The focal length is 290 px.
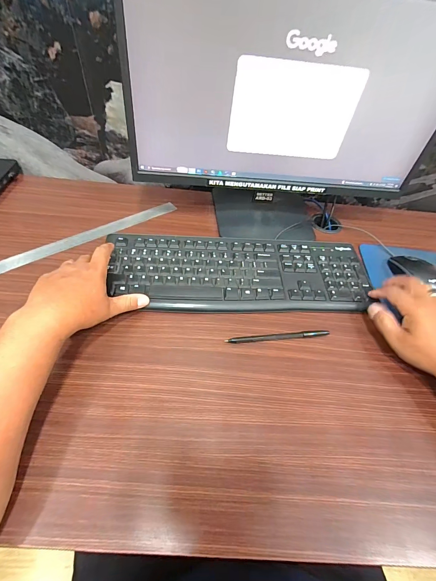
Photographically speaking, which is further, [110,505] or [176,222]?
[176,222]

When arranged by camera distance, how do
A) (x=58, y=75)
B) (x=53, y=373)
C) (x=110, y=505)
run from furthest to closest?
(x=58, y=75), (x=53, y=373), (x=110, y=505)

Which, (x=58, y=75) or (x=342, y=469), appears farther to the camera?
(x=58, y=75)

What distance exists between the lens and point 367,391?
377 millimetres

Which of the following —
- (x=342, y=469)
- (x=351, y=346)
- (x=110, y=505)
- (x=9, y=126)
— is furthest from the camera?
(x=9, y=126)

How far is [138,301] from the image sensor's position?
40.2 cm

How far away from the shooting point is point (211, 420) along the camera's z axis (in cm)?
33.4

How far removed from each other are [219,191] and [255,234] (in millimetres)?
167

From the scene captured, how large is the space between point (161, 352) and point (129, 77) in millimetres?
380

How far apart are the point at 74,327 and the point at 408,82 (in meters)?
0.575

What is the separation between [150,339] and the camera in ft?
1.285

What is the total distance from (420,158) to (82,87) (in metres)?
0.611

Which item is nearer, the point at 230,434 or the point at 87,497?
the point at 87,497

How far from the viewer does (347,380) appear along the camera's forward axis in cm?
38.3

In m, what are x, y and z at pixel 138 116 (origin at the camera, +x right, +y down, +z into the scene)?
(-0.119, -0.263, 0.428)

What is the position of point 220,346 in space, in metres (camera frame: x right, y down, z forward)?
(0.003, 0.077, 0.397)

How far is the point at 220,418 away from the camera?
33.6cm

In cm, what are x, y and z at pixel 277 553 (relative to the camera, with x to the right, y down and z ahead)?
(5.4, 24.0, 26.6)

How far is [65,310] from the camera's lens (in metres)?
0.310

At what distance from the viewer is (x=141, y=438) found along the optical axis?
1.036 feet

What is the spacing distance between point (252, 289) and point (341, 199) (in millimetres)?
396

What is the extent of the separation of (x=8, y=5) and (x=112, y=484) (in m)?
0.678

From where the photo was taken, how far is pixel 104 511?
0.270m
